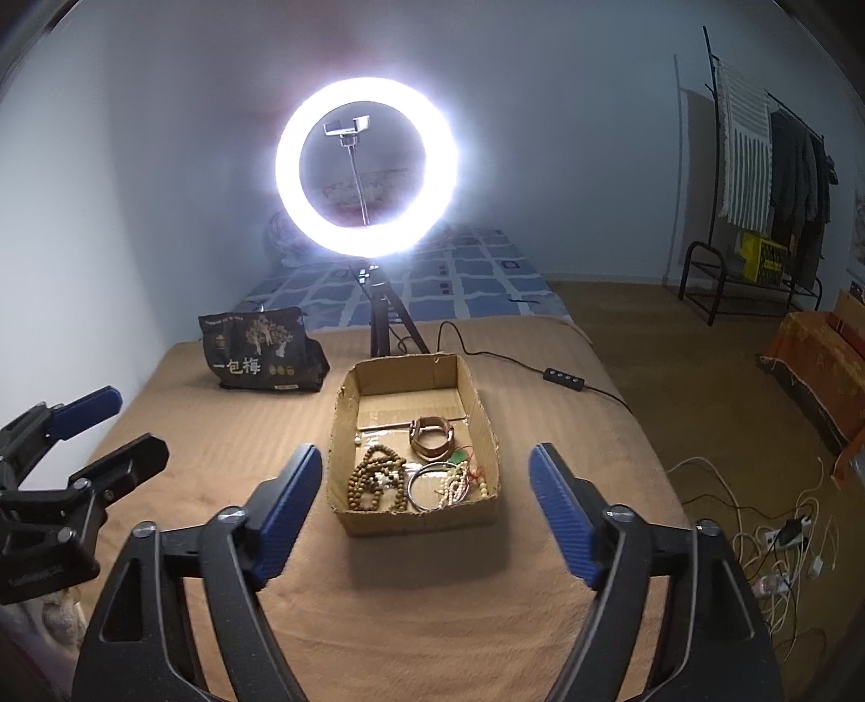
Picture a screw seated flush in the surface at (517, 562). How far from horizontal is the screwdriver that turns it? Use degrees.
~90°
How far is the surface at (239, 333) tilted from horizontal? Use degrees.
~82°
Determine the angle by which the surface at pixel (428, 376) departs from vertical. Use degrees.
~8°
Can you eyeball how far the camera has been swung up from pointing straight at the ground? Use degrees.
~59°
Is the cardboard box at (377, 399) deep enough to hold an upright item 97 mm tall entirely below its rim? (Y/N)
N
